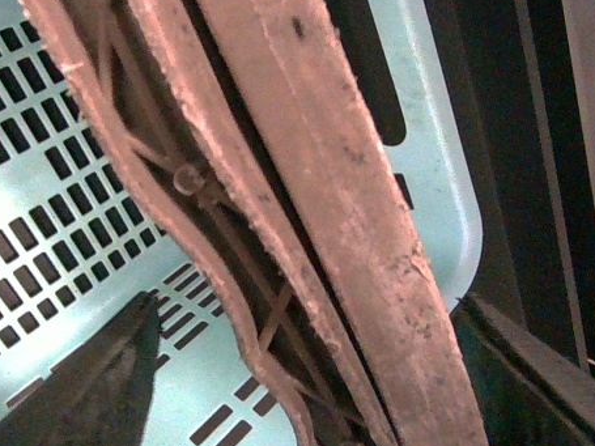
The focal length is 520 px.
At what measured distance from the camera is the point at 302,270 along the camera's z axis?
68mm

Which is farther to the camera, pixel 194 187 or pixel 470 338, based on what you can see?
pixel 470 338

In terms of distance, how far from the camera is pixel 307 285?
68mm

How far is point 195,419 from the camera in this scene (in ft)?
0.878

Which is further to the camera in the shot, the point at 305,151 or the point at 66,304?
the point at 66,304

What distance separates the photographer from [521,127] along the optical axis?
0.649 meters

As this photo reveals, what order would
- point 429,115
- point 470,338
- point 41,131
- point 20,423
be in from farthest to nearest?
point 41,131, point 429,115, point 470,338, point 20,423

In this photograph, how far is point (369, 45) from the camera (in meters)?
0.280

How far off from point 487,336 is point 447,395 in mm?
20

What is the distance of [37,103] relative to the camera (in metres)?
0.314

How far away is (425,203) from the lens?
0.310 meters

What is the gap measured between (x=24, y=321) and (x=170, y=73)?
0.322m

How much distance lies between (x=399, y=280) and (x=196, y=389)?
0.240 metres

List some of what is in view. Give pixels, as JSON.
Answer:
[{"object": "ribbed brown handle", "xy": [272, 141]}]

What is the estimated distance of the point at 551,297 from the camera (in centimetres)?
77.1

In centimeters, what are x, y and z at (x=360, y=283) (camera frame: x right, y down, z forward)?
(0.8, 0.8, 6.9)

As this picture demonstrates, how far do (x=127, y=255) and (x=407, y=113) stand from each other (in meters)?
0.216

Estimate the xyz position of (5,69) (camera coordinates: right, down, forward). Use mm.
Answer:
(-177, -93, 299)
